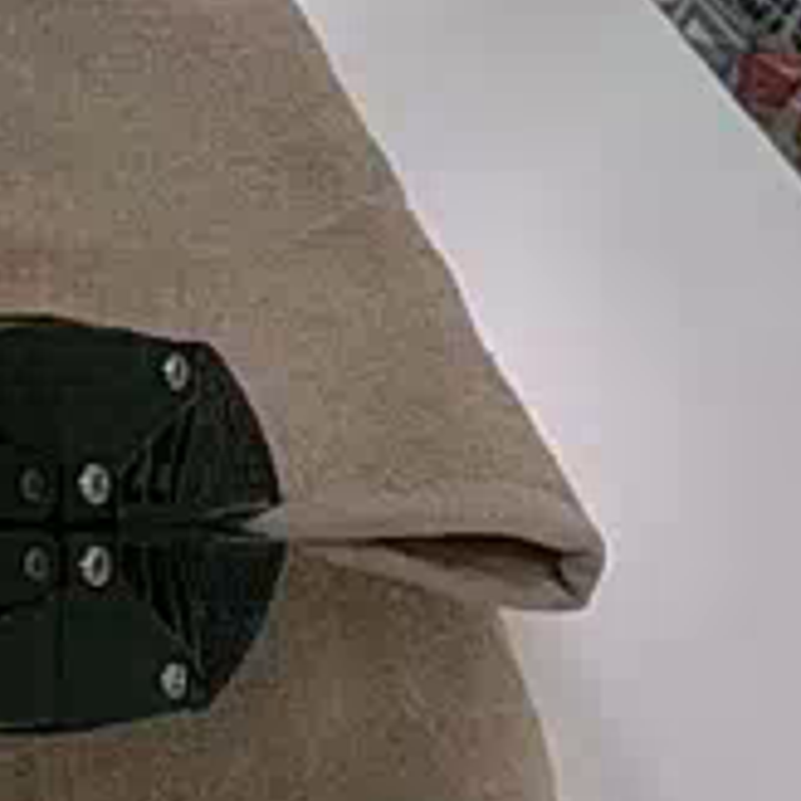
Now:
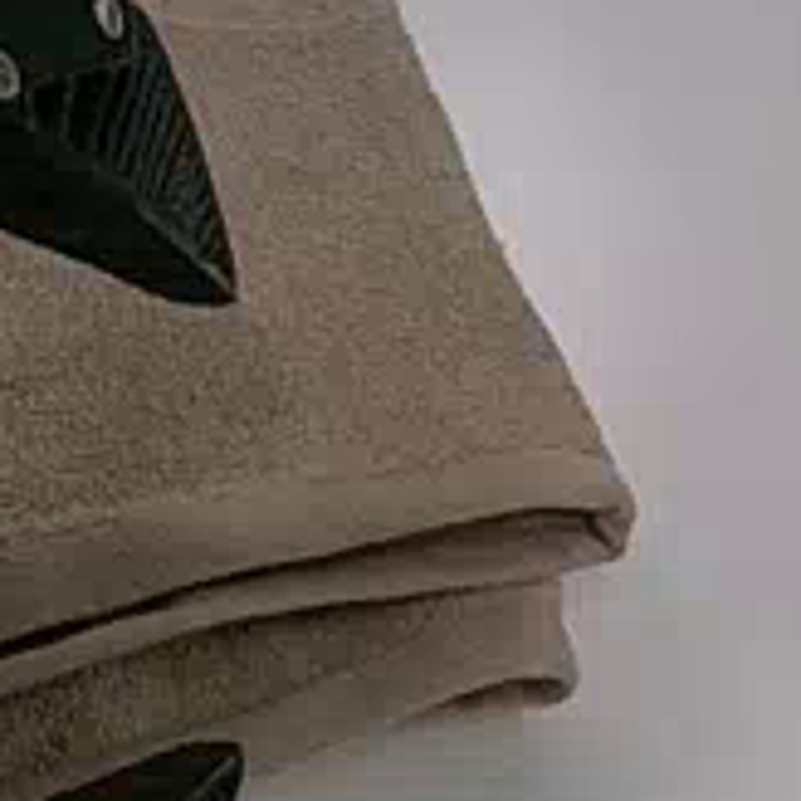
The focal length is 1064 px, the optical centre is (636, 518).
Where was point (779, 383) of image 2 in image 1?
[756, 707]
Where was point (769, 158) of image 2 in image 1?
[766, 460]
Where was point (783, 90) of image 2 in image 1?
[785, 388]
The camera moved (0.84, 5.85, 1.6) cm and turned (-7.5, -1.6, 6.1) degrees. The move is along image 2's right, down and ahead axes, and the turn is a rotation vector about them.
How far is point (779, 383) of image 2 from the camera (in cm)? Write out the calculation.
In image 1: (756, 707)
Lens distortion: small
With the camera's turn undone = (756, 707) rotated by (7.5, 1.6, -6.1) degrees = (796, 551)
Shift in y = 551 − 383 = 168 px
Pixels from centre = 551 − 518 = 33 px
Depth = (focal length × move down − pixels from centre × move ahead) / shift = (1064 × 5.85 − 33 × 1.6) / 168 = (6224.4 − 52.8) / 168 = 6171.6 / 168 = 36.7 cm
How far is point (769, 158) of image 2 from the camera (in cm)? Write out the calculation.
In image 1: (766, 460)
Lens distortion: small
With the camera's turn undone = (766, 460) rotated by (7.5, 1.6, -6.1) degrees = (784, 303)
Shift in y = 303 − 158 = 145 px
Pixels from centre = 303 − 518 = -215 px
Depth = (focal length × move down − pixels from centre × move ahead) / shift = (1064 × 5.85 − (-215) × 1.6) / 145 = (6224.4 − (-344)) / 145 = 6568.4 / 145 = 45.3 cm
